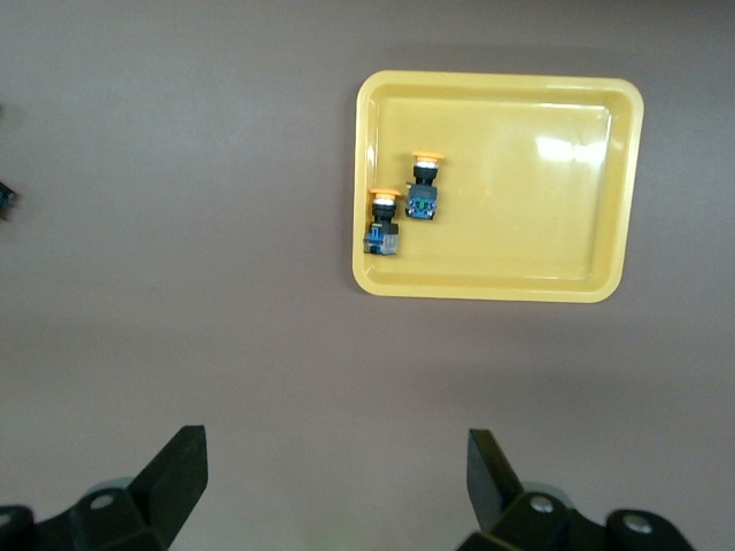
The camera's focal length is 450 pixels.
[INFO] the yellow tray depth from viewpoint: 56.4 centimeters
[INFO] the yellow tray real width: 33.5 centimeters
